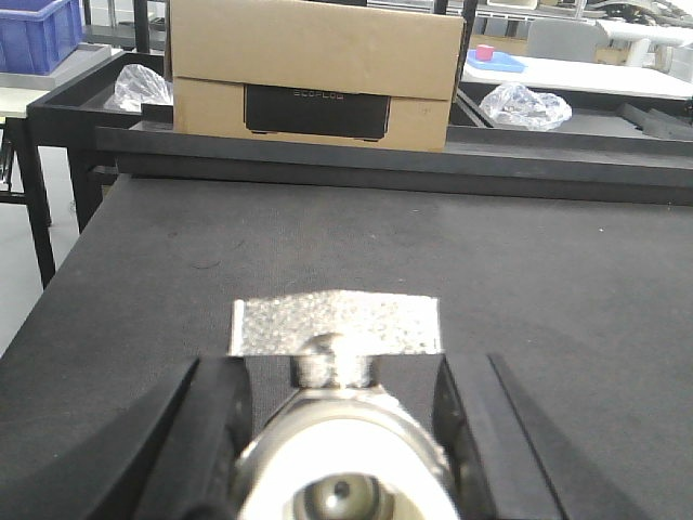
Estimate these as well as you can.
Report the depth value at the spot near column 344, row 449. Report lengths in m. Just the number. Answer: 0.085
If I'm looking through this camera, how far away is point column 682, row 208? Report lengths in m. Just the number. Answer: 0.973
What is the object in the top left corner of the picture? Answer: It is a blue plastic crate.
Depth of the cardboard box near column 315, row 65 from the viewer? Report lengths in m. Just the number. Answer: 0.835
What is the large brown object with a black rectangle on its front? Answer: It is a cardboard box.
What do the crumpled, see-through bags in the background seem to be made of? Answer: Clear plastic
